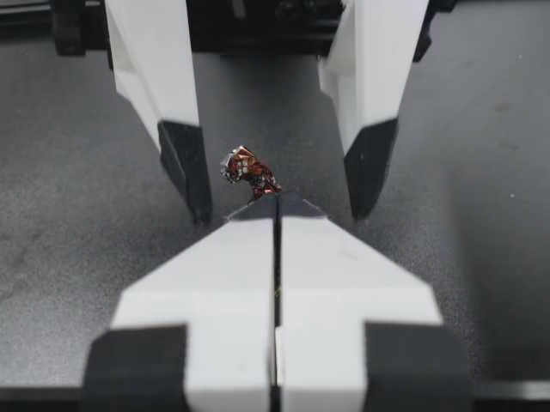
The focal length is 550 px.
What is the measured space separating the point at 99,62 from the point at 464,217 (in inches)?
14.30

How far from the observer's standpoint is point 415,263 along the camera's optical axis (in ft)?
1.267

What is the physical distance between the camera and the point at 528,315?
36.1 centimetres

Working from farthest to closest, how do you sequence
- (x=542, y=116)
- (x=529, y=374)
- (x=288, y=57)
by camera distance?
1. (x=288, y=57)
2. (x=542, y=116)
3. (x=529, y=374)

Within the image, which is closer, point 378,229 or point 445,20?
point 378,229

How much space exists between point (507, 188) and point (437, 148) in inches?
2.46

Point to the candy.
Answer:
(249,169)

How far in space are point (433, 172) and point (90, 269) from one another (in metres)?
0.271

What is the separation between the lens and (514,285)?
37.3cm

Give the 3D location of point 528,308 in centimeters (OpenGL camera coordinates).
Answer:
(17.1, -6.3, -36.3)

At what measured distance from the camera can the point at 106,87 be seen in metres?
0.506

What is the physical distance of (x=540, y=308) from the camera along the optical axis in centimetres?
36.3

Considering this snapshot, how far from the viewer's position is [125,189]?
0.438 meters

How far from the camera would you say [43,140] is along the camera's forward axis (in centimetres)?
47.3

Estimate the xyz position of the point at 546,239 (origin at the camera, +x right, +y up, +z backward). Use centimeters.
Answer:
(19.6, -1.8, -39.2)

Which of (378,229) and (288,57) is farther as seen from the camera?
(288,57)

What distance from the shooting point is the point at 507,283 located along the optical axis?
14.72 inches

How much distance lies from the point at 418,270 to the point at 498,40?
26.5 cm
